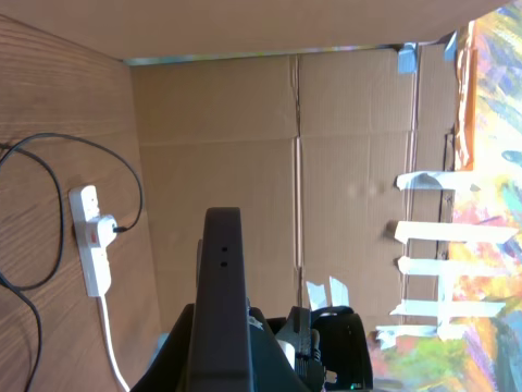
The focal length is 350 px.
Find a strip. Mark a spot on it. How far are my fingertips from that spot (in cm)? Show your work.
Where the fingertips would meet: at (224, 322), depth: about 9.5 cm
Strip: at (421, 230), depth: about 99.0 cm
Ahead = object depth - fingertip depth = 99.0 - 9.5 = 89.5 cm
Right of the fingertips: about 54.5 cm
Down from the fingertips: about 6.1 cm
Total distance = sqrt(ahead^2 + right^2 + down^2) = sqrt(89.5^2 + 54.5^2 + 6.1^2) = 105.0 cm
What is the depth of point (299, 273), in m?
1.045
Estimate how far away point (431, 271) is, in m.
1.019
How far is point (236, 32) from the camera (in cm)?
66.0
